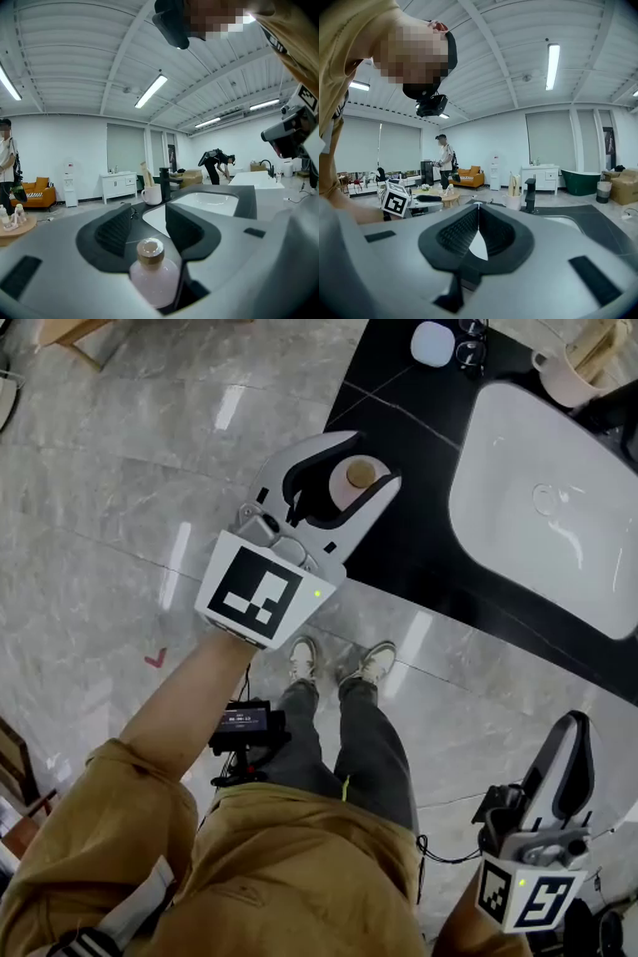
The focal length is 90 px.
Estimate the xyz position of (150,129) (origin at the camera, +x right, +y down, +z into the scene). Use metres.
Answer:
(-0.361, -1.263, 3.793)

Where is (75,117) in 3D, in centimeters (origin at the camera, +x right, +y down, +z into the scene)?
(-247.5, -128.6, 202.6)

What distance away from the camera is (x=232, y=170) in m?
3.91

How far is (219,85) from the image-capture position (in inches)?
75.58

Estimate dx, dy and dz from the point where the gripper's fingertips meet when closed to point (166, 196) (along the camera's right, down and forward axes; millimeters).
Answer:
(45, 153, 393)

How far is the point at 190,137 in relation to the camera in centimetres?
519.4

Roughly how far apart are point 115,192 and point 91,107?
2607mm

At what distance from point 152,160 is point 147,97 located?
2.37 metres

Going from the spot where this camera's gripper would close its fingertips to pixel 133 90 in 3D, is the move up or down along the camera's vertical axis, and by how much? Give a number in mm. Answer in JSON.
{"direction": "up", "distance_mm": 1500}

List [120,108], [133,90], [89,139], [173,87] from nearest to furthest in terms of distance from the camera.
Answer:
[133,90], [173,87], [89,139], [120,108]

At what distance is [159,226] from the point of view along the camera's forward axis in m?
0.27

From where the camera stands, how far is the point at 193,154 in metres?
5.34

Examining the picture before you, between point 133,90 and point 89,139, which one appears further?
point 89,139

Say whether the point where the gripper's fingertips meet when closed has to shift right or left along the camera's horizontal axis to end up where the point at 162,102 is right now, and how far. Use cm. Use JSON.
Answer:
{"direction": "right", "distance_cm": 12.5}

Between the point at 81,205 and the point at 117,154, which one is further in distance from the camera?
the point at 117,154

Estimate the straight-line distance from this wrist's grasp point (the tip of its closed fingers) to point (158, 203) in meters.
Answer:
0.36

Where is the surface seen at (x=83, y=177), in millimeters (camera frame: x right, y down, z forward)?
(-2100, 508, 2090)

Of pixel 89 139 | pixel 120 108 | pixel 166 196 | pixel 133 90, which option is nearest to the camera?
pixel 166 196

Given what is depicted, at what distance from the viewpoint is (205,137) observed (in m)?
4.81

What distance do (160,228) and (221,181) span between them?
442.3 centimetres

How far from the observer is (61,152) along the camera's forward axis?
175.6cm

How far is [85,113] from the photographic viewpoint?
82.11 inches

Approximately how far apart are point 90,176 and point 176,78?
10.947 feet

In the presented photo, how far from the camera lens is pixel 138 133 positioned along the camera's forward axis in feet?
11.43

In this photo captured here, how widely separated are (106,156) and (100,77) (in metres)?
2.10

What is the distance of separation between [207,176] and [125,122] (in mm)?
4807

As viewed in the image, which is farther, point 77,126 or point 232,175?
point 232,175
